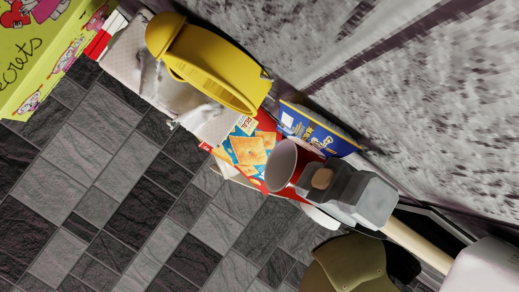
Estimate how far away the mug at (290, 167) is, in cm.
50.3
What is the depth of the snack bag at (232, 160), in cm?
58.1
